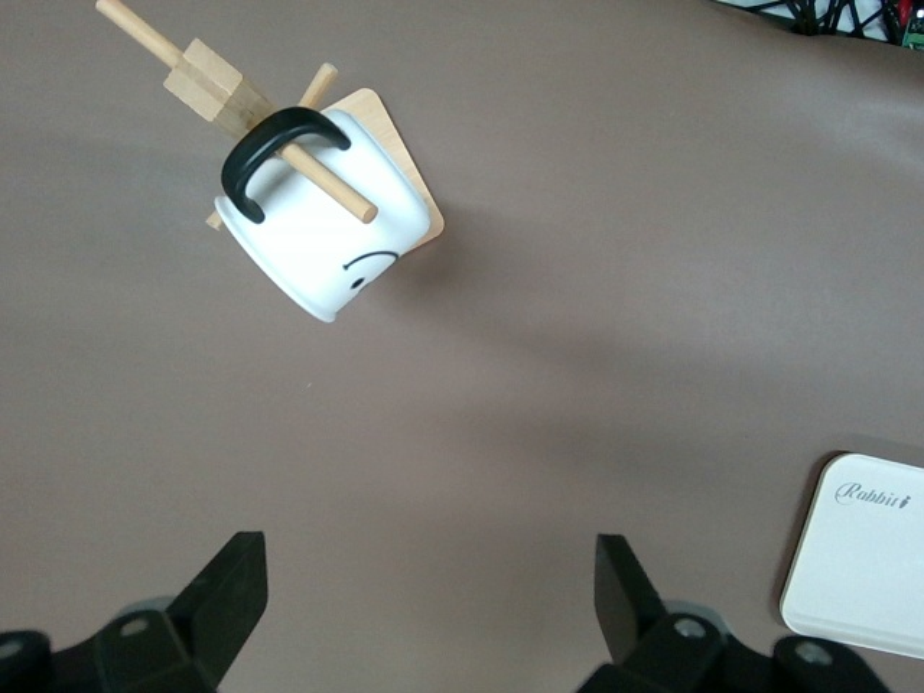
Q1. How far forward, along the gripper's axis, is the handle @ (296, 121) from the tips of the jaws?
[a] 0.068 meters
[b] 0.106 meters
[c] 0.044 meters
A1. b

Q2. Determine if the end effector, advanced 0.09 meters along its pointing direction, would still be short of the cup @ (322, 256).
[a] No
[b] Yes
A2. b

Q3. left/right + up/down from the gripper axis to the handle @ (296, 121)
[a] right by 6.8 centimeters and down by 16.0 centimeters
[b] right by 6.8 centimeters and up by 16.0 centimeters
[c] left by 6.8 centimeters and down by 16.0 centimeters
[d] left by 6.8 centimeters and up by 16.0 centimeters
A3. d

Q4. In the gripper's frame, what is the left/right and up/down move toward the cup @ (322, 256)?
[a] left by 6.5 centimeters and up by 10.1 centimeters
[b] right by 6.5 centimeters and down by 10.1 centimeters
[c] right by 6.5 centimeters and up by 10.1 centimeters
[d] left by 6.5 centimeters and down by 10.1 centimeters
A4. a

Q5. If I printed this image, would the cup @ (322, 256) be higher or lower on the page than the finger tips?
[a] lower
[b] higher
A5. b

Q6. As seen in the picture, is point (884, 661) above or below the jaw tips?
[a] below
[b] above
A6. a

